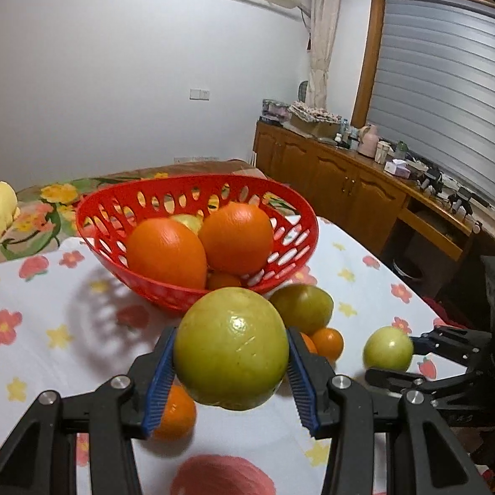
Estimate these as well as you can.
distance from the floral tablecloth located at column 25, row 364 to the wooden cabinet located at column 340, row 175	68in
width of the green apple	2in
sensor-to-wooden cabinet distance	58in
sensor-to-floral tablecloth distance	7in
